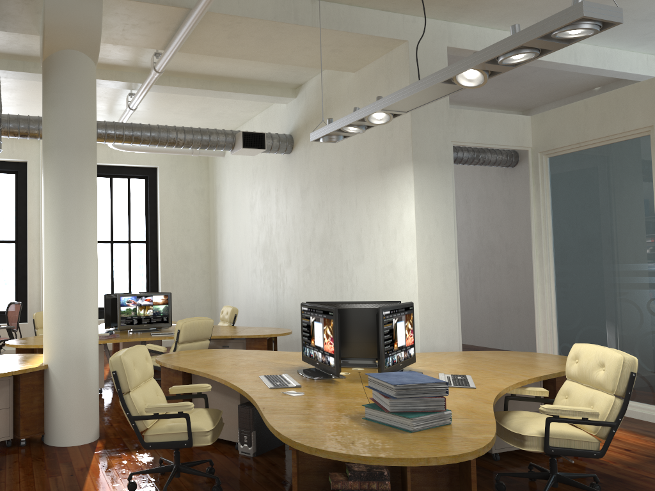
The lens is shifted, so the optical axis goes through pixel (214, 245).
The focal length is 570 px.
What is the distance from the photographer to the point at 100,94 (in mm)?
8991

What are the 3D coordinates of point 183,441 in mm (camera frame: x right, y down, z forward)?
(-208, 1319, 3816)

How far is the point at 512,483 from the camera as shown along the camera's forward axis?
409 cm

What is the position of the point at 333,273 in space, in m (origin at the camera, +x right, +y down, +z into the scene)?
(1.66, 0.39, 7.87)

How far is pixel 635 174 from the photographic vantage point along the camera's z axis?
19.2 feet

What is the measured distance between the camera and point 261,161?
10.2m

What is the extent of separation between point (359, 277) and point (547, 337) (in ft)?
7.44

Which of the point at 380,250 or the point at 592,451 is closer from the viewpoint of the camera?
the point at 592,451

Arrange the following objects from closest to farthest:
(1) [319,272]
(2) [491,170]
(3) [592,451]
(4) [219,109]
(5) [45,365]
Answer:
(3) [592,451] → (5) [45,365] → (1) [319,272] → (4) [219,109] → (2) [491,170]

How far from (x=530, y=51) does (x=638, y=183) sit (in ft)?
11.2

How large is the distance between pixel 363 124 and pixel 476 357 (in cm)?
238

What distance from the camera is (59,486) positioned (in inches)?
166

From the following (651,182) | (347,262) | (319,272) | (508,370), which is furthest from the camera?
(319,272)

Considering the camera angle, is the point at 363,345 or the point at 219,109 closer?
the point at 363,345

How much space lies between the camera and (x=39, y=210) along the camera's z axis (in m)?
11.6

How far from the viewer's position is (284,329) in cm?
815

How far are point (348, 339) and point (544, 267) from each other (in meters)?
3.42

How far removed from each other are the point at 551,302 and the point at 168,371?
4.65m

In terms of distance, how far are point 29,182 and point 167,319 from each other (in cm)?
505

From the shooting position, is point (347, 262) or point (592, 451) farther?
point (347, 262)

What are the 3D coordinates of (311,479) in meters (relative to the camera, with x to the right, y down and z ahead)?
(0.52, 1.25, 3.04)

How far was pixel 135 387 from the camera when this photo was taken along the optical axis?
404 cm

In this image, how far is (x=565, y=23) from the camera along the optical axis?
3.11m
